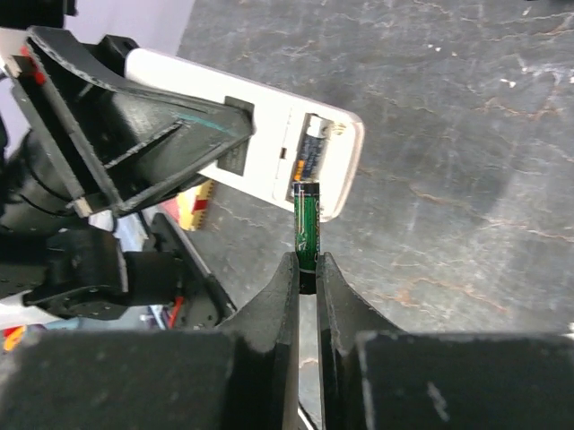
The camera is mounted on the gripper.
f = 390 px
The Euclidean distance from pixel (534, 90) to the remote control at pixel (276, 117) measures 6.1 in.
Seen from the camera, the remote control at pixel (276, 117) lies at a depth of 7.1 in.
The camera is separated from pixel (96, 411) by 1.3 in.
